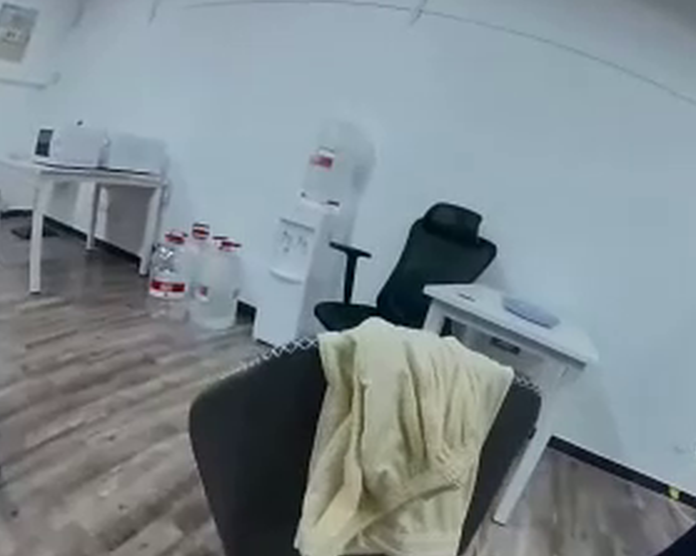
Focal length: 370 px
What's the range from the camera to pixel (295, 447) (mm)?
361mm from the camera.
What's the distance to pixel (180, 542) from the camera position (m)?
It's about 0.893m away.
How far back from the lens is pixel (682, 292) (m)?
The depth is 1.421m.
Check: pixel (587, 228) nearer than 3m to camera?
Yes
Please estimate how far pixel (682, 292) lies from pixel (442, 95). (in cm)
Looks like 165.3cm.
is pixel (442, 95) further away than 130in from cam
No
